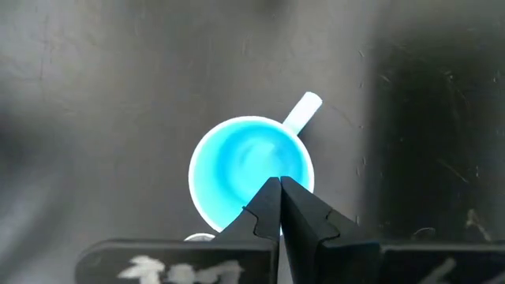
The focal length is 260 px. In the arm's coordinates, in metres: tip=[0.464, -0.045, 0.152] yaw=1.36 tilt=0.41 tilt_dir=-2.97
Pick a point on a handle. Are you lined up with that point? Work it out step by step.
Handle: pixel (304, 110)
Where the gripper would land: (288, 164)
Gap right in the picture ≈ 0.014 m
Gap up in the picture ≈ 0.043 m
Picture right, in the arm's axes = (cos(yaw), sin(yaw)) = (cos(1.36), sin(1.36)) = (0.209, 0.978)
Picture up, in the arm's axes = (-sin(yaw), cos(yaw)) = (-0.978, 0.209)
Move = gap right * picture right + gap up * picture up = 0.014 * (0.209, 0.978) + 0.043 * (-0.978, 0.209) = (-0.039, 0.023) m
Target = tip + move = (0.464, -0.045) + (-0.039, 0.023) = (0.425, -0.022) m
Length of the move = sqrt((-0.039)^2 + 0.023^2) = 0.045 m
Lined up (within 0.02 m)? 0.045 >= 0.02, so no
